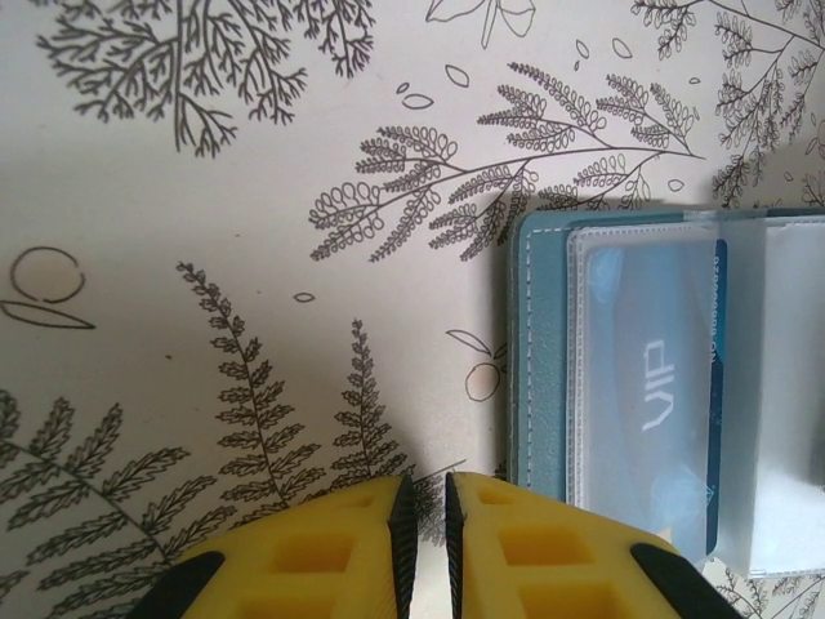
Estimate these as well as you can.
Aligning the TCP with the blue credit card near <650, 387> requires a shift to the right.
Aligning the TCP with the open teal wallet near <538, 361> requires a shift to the right.
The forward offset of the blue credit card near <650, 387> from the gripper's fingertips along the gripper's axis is 2.6cm.
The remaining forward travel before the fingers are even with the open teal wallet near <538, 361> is 1.4cm.
